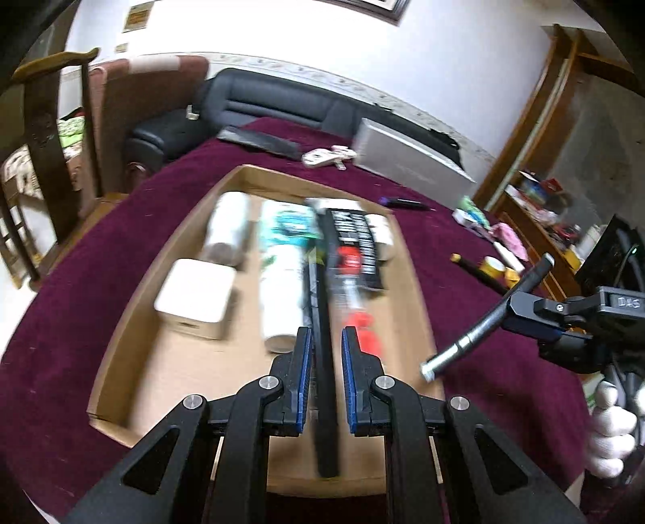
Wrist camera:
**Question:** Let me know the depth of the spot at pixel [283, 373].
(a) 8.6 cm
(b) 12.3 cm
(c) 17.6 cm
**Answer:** a

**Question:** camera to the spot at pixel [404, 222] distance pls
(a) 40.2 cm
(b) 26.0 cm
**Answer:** a

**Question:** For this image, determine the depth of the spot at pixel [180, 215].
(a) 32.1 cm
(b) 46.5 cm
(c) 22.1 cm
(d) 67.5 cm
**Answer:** c

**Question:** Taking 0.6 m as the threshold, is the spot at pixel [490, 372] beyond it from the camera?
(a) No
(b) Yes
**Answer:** a

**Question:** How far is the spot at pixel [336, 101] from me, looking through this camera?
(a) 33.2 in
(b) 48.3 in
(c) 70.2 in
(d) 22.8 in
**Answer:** b

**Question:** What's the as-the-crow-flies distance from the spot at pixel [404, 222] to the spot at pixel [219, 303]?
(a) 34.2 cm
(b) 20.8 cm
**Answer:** a

